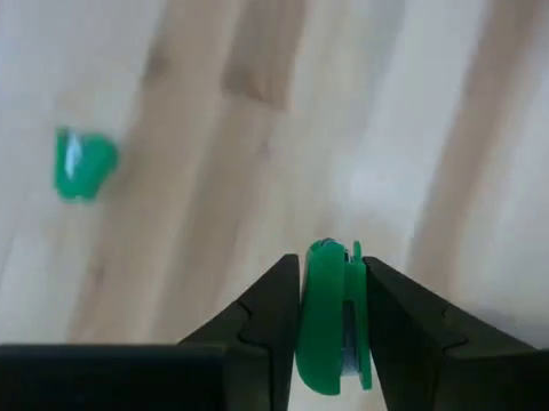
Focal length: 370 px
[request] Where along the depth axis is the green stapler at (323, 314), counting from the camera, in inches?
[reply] About 3.6 in.
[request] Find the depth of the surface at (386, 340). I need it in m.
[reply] Somewhere near 0.083 m.
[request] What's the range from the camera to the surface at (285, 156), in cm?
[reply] About 21.2 cm.
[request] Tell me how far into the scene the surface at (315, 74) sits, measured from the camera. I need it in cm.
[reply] Roughly 21.0 cm.
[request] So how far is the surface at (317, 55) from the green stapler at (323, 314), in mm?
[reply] About 164 mm, straight-line.
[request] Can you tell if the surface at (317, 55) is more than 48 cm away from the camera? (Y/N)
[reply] N
